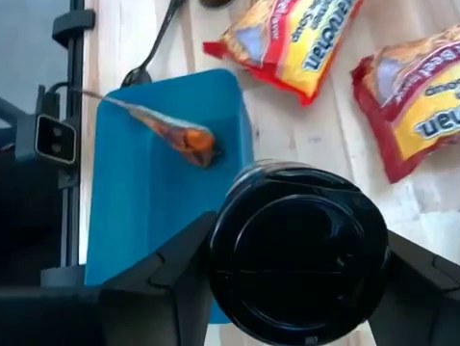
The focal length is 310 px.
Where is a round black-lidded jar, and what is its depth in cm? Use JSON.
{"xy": [299, 245], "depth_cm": 7.2}
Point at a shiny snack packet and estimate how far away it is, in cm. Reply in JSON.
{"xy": [458, 86], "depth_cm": 21.0}
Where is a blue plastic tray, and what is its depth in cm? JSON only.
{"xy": [154, 191], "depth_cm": 30.8}
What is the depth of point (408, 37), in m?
0.286
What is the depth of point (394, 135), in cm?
23.3
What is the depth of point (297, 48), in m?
0.267
